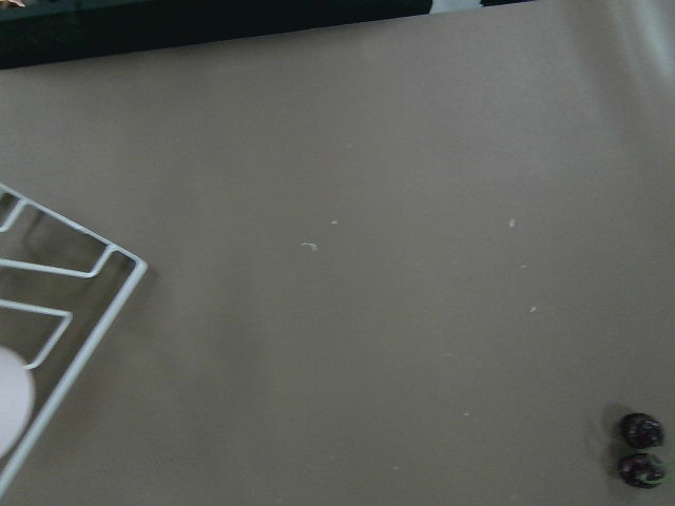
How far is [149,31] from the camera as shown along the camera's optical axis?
0.385 m

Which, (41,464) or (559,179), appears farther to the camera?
(559,179)

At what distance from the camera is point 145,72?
0.383 m

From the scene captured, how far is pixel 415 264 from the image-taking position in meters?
0.375

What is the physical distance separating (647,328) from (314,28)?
0.357 meters

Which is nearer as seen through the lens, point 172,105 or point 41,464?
point 41,464

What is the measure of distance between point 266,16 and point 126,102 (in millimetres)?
130

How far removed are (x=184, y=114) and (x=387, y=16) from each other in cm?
18.6

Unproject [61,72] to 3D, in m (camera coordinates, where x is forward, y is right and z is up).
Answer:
(0.377, -0.213, 0.142)

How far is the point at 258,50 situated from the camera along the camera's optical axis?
0.395 meters

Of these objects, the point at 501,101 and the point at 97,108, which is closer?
the point at 97,108

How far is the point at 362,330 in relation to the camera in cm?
36.2

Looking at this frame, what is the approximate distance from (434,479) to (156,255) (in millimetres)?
256

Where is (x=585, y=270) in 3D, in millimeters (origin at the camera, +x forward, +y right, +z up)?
(387, 196, -11)

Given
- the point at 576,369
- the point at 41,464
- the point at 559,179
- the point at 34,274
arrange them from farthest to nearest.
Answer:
the point at 559,179, the point at 576,369, the point at 34,274, the point at 41,464

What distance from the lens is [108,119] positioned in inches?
14.67

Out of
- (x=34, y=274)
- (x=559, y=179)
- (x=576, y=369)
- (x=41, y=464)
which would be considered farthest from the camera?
(x=559, y=179)

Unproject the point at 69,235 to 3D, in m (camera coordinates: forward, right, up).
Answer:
(0.355, -0.195, 0.015)

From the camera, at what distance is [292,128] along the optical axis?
38.5cm

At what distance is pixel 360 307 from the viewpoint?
36.5cm

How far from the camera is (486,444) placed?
0.356 meters

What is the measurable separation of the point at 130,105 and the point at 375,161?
0.637 ft

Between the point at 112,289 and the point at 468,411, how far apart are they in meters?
0.272
